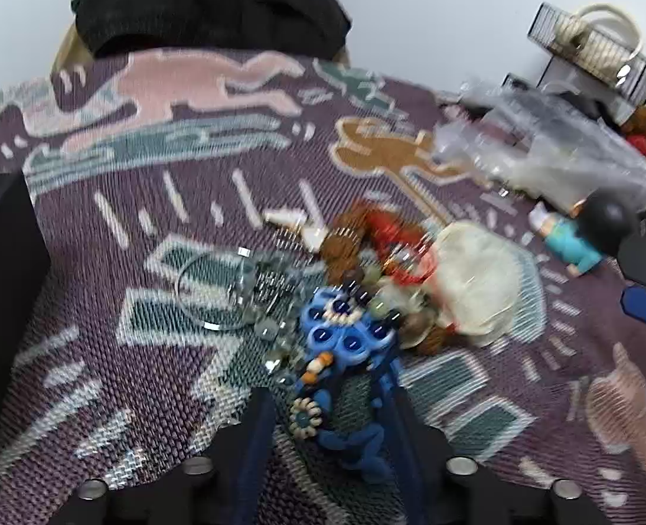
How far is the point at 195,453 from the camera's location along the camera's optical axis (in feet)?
0.371

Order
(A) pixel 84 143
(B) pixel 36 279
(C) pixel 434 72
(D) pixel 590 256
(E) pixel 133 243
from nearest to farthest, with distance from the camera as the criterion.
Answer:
(B) pixel 36 279
(E) pixel 133 243
(A) pixel 84 143
(D) pixel 590 256
(C) pixel 434 72

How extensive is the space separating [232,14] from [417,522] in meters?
0.643

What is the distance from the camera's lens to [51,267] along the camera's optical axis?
0.151 m

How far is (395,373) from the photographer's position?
0.144m

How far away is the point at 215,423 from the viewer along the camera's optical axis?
0.406 ft

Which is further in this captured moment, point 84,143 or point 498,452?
point 84,143

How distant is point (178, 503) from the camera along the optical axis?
58 millimetres

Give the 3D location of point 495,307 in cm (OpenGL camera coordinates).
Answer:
(8.4, -2.0, -16.1)

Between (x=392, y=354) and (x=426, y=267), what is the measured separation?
45 millimetres

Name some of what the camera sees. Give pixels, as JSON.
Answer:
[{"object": "blue necklace", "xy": [339, 359]}]

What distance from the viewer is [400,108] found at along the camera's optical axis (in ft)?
1.414

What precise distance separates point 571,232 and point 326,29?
0.493 metres

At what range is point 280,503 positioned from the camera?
0.354ft

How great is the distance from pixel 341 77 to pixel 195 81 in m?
0.182

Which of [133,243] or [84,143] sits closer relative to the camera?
[133,243]

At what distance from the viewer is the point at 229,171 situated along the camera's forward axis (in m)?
0.242

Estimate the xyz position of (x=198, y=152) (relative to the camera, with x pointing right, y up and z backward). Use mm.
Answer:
(-92, 84, -251)
